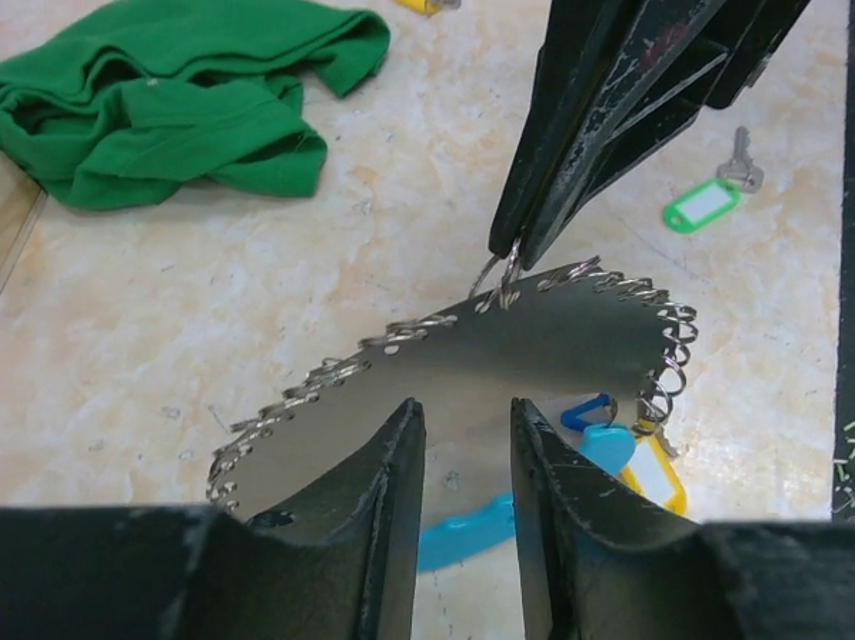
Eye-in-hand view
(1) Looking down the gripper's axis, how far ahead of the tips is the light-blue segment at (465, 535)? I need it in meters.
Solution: 0.006 meters
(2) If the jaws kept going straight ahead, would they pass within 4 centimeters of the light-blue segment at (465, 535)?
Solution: no
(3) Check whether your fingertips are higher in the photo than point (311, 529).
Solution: yes
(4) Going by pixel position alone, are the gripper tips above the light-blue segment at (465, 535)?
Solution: yes
